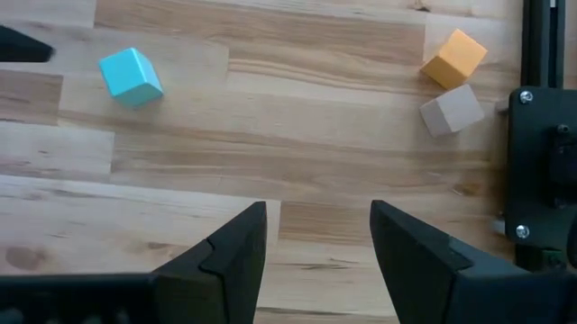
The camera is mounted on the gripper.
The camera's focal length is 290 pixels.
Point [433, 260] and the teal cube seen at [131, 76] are 24 cm apart.
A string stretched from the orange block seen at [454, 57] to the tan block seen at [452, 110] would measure 4 cm.
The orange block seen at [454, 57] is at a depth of 23 cm.
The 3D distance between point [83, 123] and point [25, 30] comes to 10 cm.
